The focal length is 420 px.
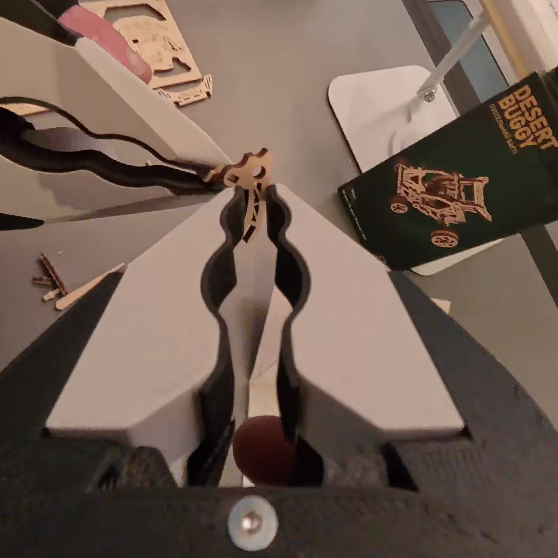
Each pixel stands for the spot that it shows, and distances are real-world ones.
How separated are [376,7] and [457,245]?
13.41 inches

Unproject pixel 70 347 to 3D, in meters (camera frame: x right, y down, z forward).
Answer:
(-0.038, 0.012, 0.076)

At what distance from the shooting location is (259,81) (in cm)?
39.1

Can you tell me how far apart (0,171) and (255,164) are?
81 mm

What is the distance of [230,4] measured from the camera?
1.293ft

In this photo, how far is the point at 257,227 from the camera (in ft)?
0.504

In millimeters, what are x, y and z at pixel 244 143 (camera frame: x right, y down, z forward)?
(-33, -126, 371)

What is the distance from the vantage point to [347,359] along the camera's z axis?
7.7cm

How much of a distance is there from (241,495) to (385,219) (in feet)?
1.101

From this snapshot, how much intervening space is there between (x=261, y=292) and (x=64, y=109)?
0.245m

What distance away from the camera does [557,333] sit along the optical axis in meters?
0.490

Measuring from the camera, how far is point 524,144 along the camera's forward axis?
279mm

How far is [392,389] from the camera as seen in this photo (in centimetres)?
7.3

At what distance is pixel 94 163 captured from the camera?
0.443 feet

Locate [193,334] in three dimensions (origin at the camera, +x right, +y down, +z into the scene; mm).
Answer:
(-16, 10, 80)

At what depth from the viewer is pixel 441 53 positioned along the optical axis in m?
0.515
